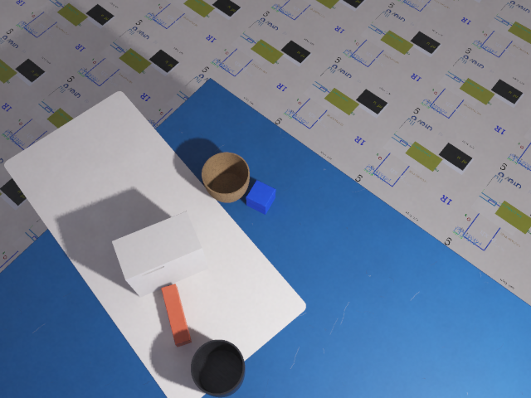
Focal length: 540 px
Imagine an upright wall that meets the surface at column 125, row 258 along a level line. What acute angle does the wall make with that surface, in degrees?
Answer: 90
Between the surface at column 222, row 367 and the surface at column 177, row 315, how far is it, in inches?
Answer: 3.9
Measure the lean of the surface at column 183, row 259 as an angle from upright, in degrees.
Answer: 1
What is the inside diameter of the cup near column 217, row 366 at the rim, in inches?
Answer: 2.6
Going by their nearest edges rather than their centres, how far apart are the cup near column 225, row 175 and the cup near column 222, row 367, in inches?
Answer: 8.6
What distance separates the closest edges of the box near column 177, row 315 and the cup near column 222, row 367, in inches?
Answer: 1.1
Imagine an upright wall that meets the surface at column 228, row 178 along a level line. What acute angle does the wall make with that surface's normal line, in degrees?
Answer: 0
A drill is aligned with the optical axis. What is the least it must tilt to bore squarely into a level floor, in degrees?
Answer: 24
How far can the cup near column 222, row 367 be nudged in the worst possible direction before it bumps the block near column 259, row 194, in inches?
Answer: 8.6
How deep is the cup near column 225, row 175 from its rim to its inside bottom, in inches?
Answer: 2.0
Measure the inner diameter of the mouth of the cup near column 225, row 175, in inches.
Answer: 2.8
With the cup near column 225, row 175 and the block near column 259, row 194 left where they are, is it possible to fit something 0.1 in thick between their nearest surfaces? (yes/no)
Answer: Yes
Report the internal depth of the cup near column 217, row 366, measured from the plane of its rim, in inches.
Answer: 2.4
